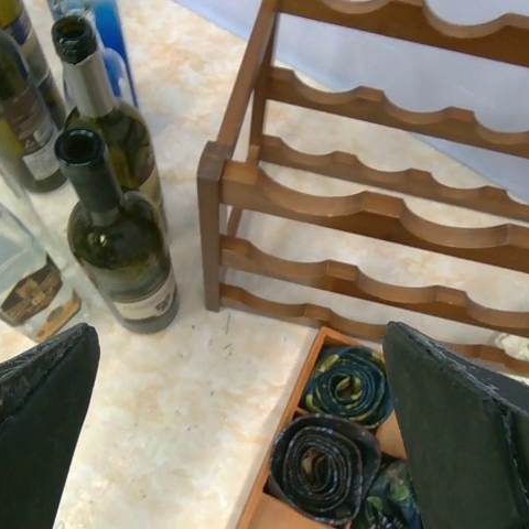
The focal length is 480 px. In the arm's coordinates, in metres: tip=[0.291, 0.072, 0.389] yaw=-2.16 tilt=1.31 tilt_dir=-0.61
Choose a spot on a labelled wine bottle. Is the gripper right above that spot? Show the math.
Labelled wine bottle: pixel (103, 112)
Going straight down, the gripper lands at: (215, 445)
Error right in the image ≈ -0.100 m
Error up in the image ≈ 0.220 m
Image right, in the arm's axes = (cos(yaw), sin(yaw)) = (cos(-2.16), sin(-2.16)) = (-0.556, -0.831)
Image up, in the arm's axes = (-sin(yaw), cos(yaw)) = (0.831, -0.556)
Move = error right · image right + error up · image up = -0.100 · (-0.556, -0.831) + 0.220 · (0.831, -0.556) = (0.238, -0.039) m
Target = tip + move = (0.291, 0.072) + (0.238, -0.039) = (0.529, 0.033) m
Length of the move = √(0.238² + (-0.039)²) = 0.241 m
Lined up (within 0.02 m)? 0.241 ≥ 0.02, so no
